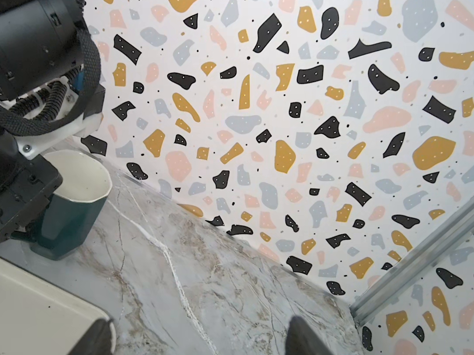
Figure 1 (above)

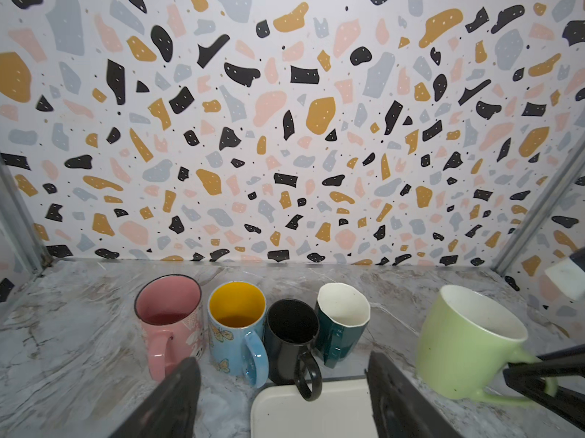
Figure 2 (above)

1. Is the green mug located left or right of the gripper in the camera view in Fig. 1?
left
